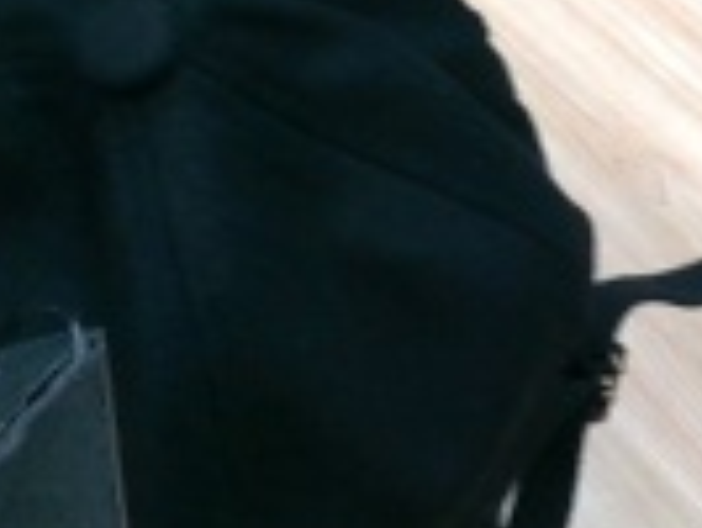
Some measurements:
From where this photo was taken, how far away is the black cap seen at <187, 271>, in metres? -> About 0.182 metres.
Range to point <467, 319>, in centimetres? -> It's about 21.2 centimetres away.
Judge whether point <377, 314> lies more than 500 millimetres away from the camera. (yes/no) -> no
